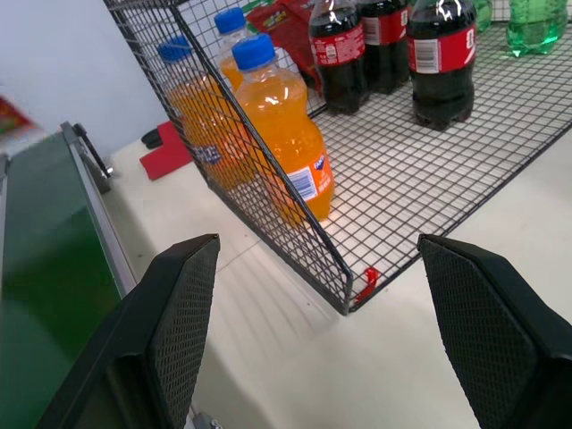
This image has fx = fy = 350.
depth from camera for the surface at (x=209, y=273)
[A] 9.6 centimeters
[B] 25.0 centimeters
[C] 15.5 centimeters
A
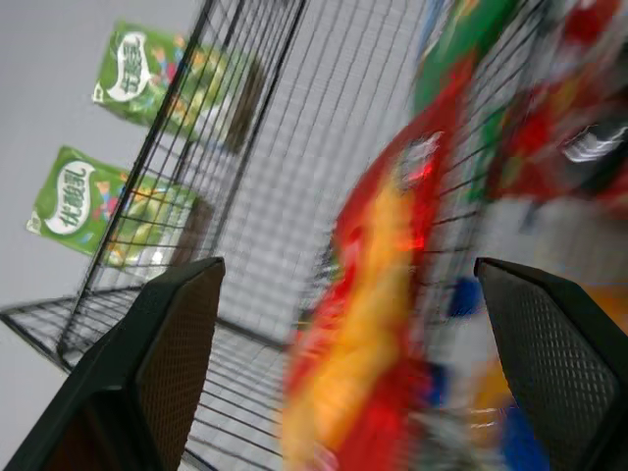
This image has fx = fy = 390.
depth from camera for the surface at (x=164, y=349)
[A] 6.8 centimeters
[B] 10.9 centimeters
A
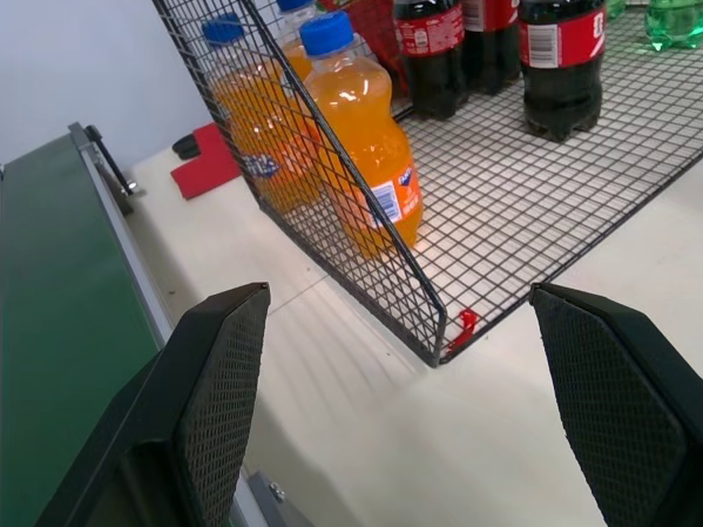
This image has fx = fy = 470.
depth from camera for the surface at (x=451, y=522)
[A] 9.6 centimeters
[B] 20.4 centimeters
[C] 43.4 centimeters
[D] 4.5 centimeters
B
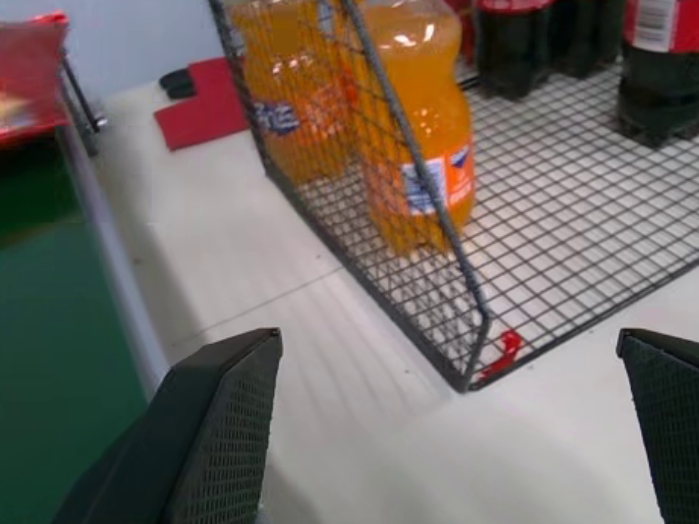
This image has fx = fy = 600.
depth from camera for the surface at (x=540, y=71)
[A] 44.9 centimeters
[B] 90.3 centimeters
A
